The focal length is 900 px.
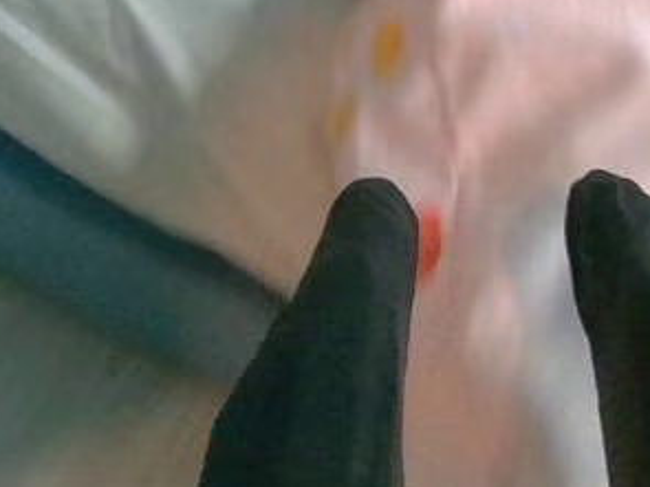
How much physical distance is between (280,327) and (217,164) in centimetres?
29.1

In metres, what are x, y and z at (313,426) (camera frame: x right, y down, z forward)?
(-0.001, 0.013, 0.068)

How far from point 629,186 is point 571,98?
8.5 centimetres

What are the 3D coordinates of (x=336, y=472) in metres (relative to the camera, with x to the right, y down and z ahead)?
(0.001, 0.016, 0.066)

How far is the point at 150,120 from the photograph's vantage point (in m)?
0.377

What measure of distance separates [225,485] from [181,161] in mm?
321

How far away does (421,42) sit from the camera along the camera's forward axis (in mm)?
212

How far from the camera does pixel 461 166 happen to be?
0.639ft

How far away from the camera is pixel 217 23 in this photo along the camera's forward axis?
32.7cm

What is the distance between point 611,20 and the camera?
0.585 ft

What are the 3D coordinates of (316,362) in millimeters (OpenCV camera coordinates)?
(-1, 9, 73)

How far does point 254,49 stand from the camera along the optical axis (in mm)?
324

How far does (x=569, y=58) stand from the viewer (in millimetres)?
181

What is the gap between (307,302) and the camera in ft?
0.263

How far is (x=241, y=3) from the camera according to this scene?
318 mm

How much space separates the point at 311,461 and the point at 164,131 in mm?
322
